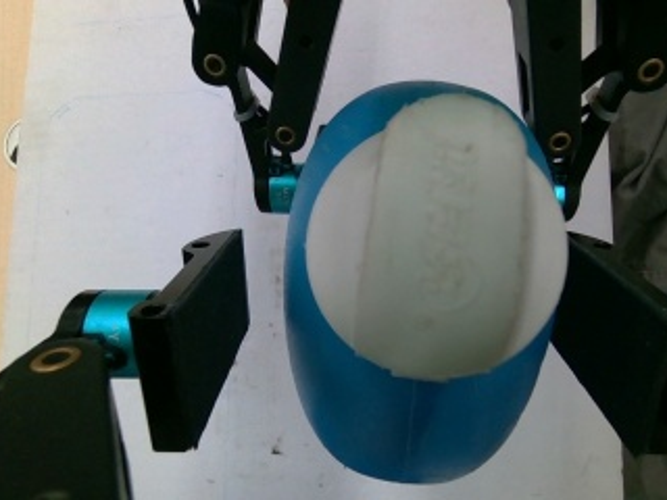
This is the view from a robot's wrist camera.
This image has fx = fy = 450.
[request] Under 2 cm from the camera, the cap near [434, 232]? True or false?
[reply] false
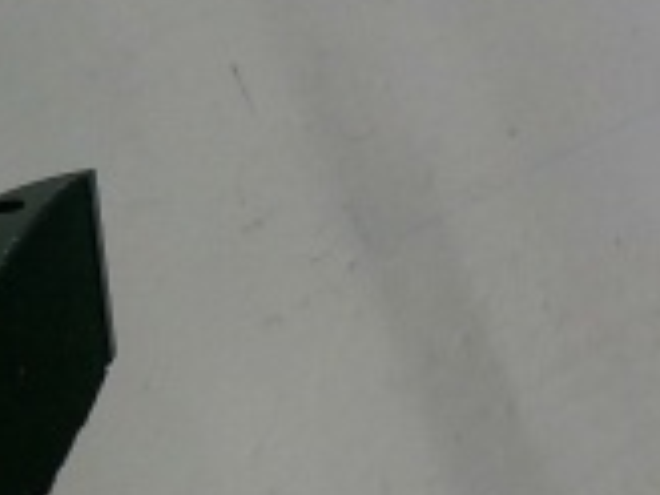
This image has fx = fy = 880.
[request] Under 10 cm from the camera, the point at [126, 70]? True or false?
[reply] false
